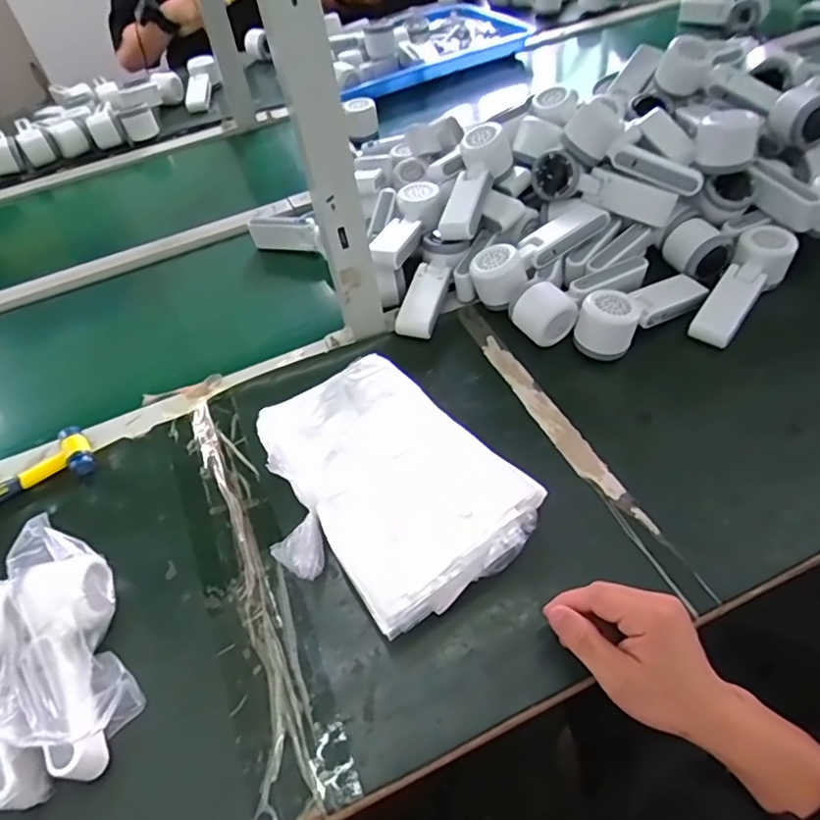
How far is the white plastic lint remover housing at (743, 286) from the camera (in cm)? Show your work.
Opposite edges: (778, 226), (712, 346)
Actual size: about 15.0 cm
Apparent size = sqrt((778 - 712)^2 + (346 - 226)^2) = 137 px
Focal length: about 570 px
Distance = focal length * actual size / apparent size = 570 * 15.0 / 137 = 62.4 cm
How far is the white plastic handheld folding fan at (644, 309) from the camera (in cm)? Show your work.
Opposite edges: (578, 350), (690, 277)
Actual size: about 14.6 cm
Apparent size = sqrt((690 - 578)^2 + (350 - 277)^2) = 134 px
Distance = focal length * actual size / apparent size = 570 * 14.6 / 134 = 62.1 cm
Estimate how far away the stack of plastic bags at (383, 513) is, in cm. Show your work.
Opposite edges: (267, 407), (478, 579)
Actual size: about 24.0 cm
Apparent size = sqrt((478 - 267)^2 + (579 - 407)^2) = 272 px
Distance = focal length * actual size / apparent size = 570 * 24.0 / 272 = 50.3 cm
